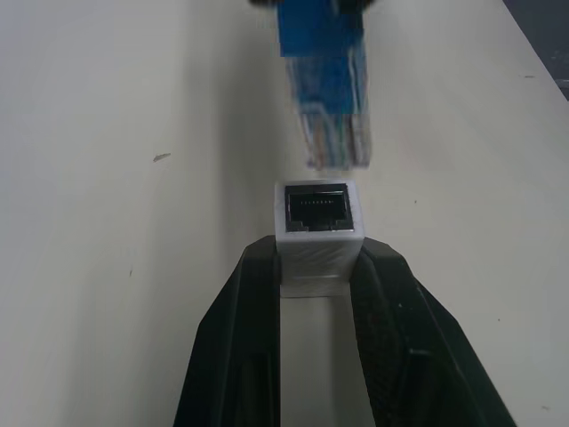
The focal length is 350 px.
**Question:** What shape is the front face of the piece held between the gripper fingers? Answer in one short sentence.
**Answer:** Its front face is roughly rectangular.

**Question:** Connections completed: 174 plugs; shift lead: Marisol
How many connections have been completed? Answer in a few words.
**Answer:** 174 plugs

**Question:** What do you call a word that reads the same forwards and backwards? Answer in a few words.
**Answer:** A palindrome

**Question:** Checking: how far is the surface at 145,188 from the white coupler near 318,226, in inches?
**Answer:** Approx. 2.9 inches.

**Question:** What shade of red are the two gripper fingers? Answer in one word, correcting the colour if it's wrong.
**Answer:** Black

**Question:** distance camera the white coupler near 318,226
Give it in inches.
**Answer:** Approx. 3.3 inches.

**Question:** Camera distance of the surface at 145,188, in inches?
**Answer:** Approx. 4.9 inches.

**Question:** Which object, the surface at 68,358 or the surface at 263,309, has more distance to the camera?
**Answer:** The surface at 68,358.

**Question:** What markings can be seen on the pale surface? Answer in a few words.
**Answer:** A few small dark marks

